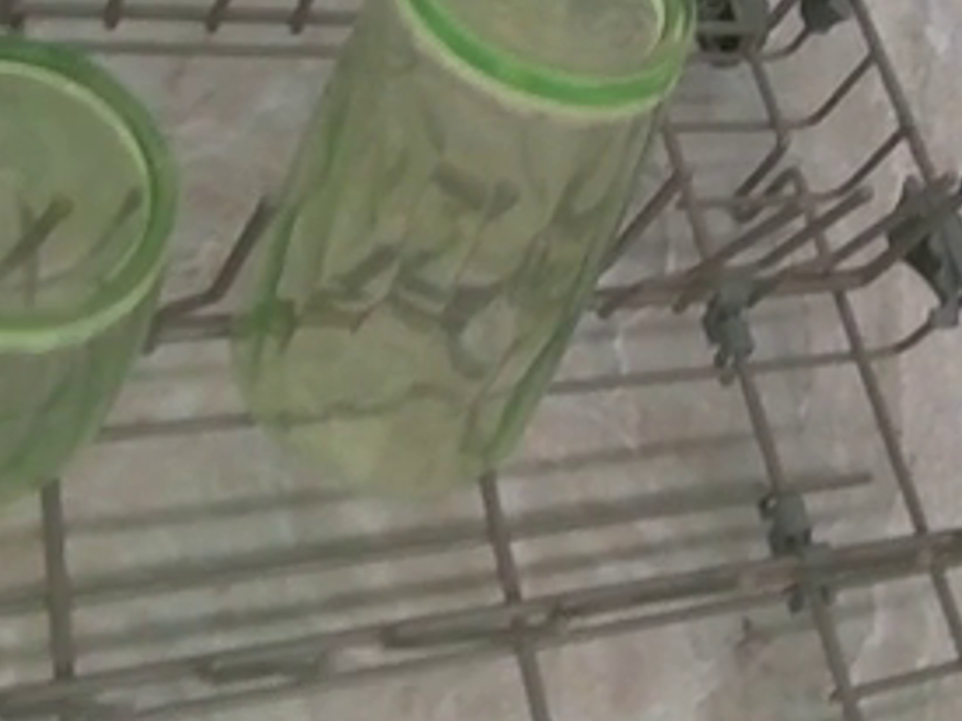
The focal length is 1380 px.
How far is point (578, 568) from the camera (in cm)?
40.1
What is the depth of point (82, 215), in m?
0.259
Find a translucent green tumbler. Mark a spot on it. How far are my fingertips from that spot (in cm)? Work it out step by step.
Where the fingertips would meet: pixel (623, 661), depth ≈ 9.6 cm
Translucent green tumbler: pixel (456, 197), depth ≈ 26.7 cm
Forward = object depth - fingertip depth = 26.7 - 9.6 = 17.1 cm
Right of the fingertips ≈ -3.0 cm
Down from the fingertips ≈ -3.1 cm
Straight-line distance = √(forward² + right² + down²) = √(17.1² + (-3.0)² + (-3.1)²) = 17.6 cm
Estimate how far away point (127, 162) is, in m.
0.268
